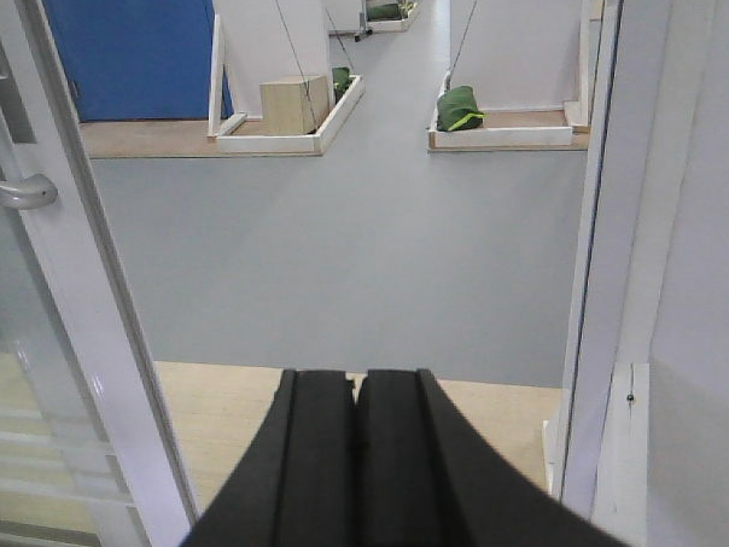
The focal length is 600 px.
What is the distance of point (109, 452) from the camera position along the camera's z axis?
799mm

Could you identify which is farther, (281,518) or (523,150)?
(523,150)

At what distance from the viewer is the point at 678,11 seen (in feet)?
1.395

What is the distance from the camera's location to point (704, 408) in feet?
1.884

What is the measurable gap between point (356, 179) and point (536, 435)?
4.932 ft

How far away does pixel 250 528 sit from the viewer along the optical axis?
74 mm

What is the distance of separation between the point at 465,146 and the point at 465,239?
0.828 meters

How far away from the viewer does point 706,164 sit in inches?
18.73

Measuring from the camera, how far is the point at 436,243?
198.2 cm

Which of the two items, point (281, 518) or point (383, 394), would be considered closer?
point (281, 518)

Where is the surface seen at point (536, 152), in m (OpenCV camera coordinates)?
(0.739, -0.523, 2.583)

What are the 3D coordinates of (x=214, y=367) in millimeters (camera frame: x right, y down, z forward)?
(-379, 237, 1504)

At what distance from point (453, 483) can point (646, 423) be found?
0.568 meters

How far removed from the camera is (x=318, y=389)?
10.3cm

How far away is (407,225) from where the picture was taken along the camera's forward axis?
2.114m

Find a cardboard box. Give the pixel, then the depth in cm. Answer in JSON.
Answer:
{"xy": [293, 103], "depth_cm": 278.1}

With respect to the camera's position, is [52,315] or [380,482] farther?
[52,315]

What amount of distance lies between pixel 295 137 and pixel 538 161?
1113 millimetres
